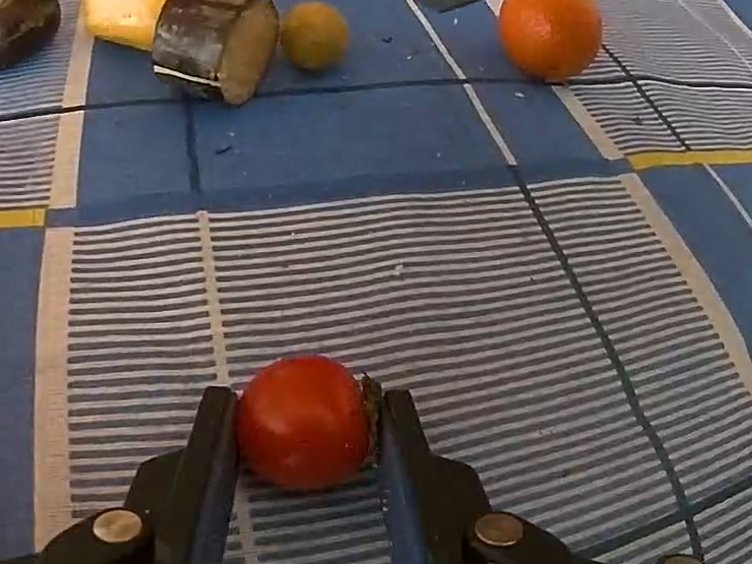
- If the image were mirrored left-to-right, which side would the dark brown fruit near <0, 24> be on relative to the small tan fruit near <310, 29>, right or left?
- right
- If the photo were rotated 90 degrees clockwise, which would be further right: the red tomato near <299, 424> or the small tan fruit near <310, 29>?
- the small tan fruit
- Moving at the same steady speed straight from the camera, which could the gripper reach last, the red tomato near <299, 424> or the small tan fruit near <310, 29>?
- the small tan fruit
- Reading the picture as a north-up map, is the dark brown fruit near <0, 24> further north than the red tomato near <299, 424>?
- yes
- The gripper is over the dark brown fruit near <0, 24> and must go to the small tan fruit near <310, 29>. Which way across the image should it move, left or right?
- right
- Starting at the camera, which would the arm touch after the shorter straight move, the small tan fruit near <310, 29> or the red tomato near <299, 424>?
- the red tomato
